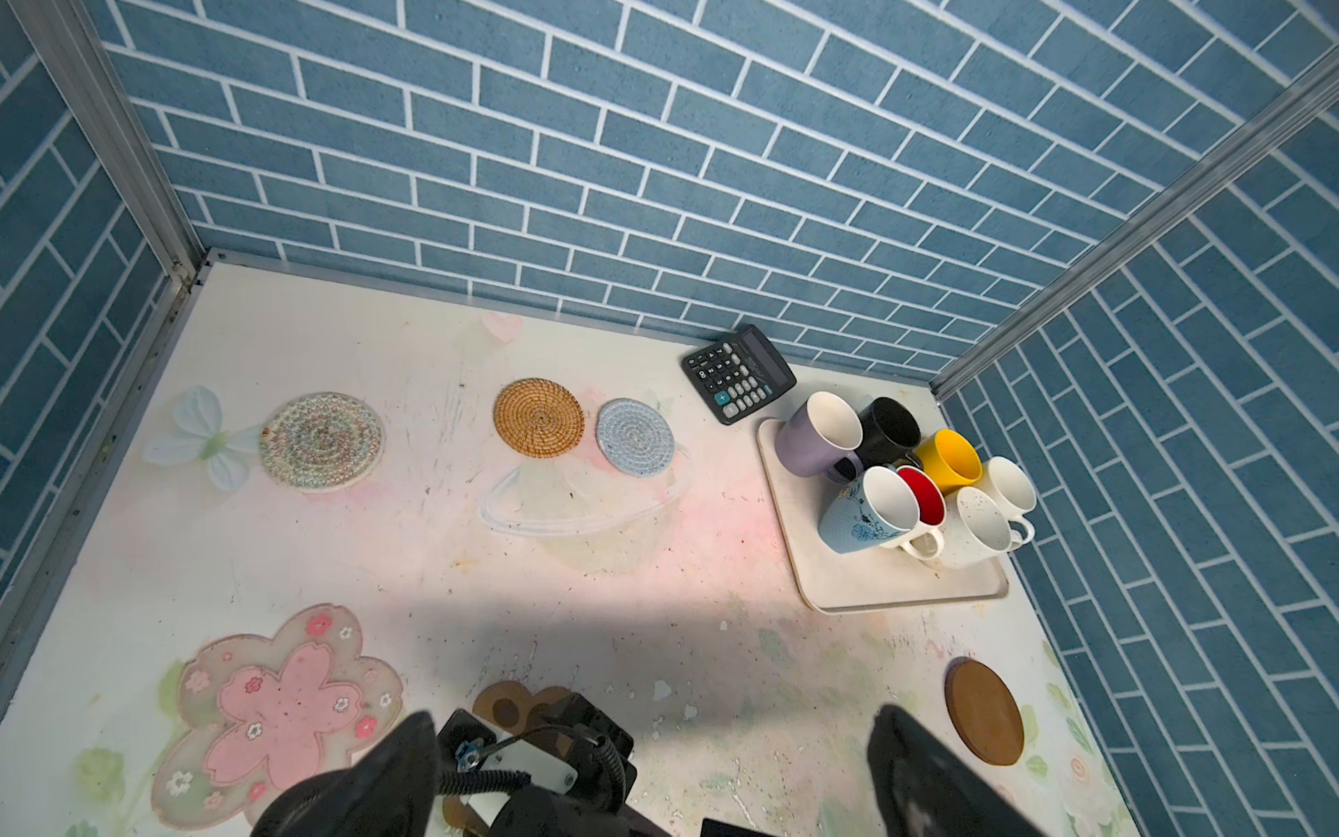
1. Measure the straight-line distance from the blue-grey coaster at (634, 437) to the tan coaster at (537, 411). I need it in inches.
Around 5 in
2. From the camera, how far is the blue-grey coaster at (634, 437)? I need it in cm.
Around 61 cm
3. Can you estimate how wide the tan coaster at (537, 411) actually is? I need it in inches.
Around 4 in
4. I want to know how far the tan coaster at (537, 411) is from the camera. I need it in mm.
Around 573 mm
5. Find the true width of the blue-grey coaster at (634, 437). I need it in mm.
Around 107 mm
